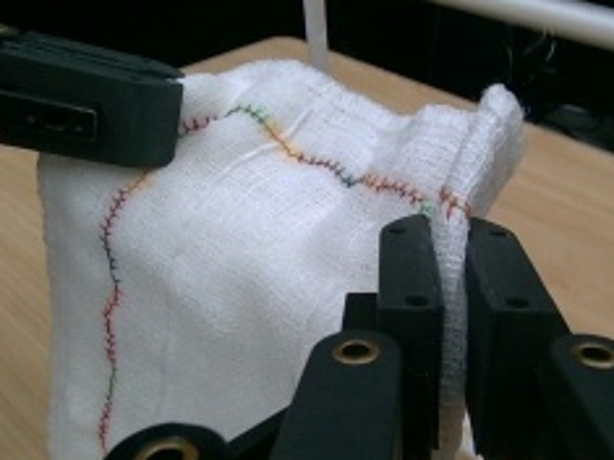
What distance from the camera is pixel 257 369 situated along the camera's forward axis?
133mm

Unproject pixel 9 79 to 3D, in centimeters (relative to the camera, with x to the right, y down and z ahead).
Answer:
(-7.2, -3.7, 15.3)

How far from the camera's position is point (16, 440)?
277 millimetres

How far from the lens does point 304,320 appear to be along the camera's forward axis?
0.112m

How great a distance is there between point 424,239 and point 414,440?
0.103 feet

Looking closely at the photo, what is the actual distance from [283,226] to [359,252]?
0.030 m

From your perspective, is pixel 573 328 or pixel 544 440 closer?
pixel 544 440

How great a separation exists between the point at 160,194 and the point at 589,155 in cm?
41.0

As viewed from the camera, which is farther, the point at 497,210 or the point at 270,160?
the point at 497,210

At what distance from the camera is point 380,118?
13.4 centimetres

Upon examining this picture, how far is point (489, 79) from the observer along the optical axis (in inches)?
61.55

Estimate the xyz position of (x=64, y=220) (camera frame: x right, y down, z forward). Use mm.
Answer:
(-63, -2, 161)

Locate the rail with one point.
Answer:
(573, 22)

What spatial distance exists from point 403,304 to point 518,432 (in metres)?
0.024

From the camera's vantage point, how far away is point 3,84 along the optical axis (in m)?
0.154

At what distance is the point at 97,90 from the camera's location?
15.1 centimetres

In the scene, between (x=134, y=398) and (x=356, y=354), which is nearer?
(x=356, y=354)

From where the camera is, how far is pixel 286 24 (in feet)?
4.844
